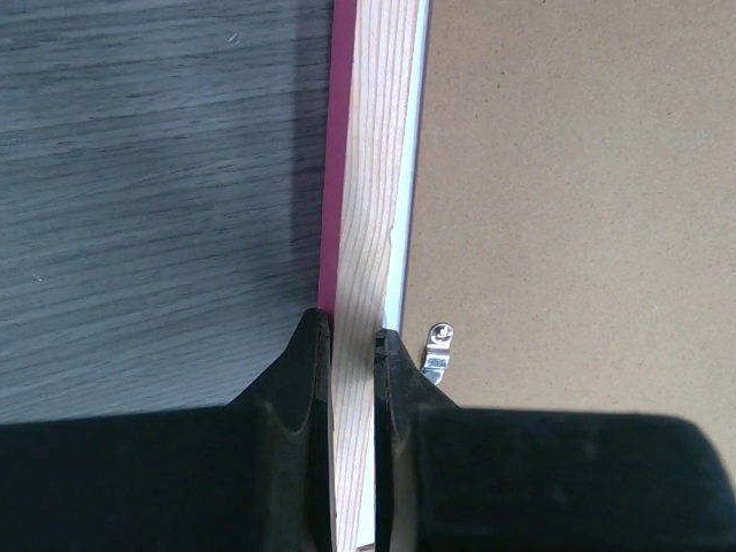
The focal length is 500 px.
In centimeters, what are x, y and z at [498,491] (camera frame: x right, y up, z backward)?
(0.8, -1.3, -3.1)

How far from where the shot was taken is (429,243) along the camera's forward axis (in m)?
0.153

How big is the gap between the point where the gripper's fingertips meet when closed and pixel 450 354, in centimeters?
3.9

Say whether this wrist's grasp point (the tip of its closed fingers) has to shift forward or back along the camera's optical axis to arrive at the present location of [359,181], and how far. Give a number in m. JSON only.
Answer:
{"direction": "back", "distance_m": 0.020}

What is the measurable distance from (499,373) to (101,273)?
0.136 metres

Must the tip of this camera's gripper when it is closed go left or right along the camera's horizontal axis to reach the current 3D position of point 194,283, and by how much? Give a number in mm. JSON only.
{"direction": "left", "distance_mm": 47}

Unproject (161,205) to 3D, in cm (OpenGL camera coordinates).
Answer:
(-5.4, 1.8, -12.9)

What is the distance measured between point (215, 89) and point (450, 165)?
0.066 metres

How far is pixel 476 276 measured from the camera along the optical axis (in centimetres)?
16.3

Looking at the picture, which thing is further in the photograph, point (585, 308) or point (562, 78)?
point (585, 308)

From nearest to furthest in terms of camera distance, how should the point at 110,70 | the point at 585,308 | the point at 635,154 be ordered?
1. the point at 110,70
2. the point at 635,154
3. the point at 585,308

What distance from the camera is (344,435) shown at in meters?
0.161

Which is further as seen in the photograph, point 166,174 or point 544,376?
point 544,376

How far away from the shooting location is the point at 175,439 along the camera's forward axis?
3.3 centimetres

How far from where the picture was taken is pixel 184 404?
0.158 meters

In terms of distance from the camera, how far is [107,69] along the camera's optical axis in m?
0.112

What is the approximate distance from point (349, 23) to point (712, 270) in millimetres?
179

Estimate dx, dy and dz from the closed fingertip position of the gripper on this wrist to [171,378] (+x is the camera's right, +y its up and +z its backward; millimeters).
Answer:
(-58, -13, -3)

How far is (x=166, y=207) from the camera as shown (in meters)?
0.130

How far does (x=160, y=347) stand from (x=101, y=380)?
1.9 cm

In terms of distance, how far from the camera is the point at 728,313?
21.9cm

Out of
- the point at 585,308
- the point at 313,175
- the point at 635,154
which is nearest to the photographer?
the point at 313,175

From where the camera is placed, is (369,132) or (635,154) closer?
(369,132)

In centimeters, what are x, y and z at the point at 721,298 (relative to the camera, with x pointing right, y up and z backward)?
(15.4, -1.0, -21.3)

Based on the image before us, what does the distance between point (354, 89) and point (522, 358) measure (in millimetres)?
117

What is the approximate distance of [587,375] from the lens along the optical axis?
0.203m

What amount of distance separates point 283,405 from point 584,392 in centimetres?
16.3
